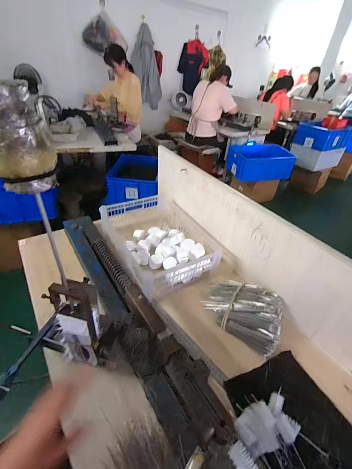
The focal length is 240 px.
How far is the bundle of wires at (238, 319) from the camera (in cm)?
67.4
